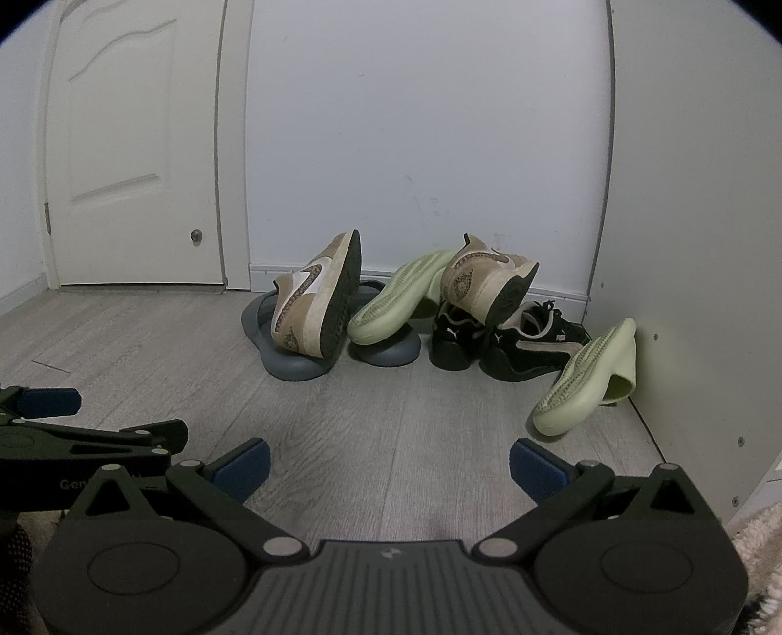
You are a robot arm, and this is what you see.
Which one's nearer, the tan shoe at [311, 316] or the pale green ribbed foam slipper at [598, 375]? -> pale green ribbed foam slipper
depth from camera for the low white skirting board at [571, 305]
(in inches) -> 26.6
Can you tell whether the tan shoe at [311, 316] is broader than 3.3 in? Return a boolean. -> True
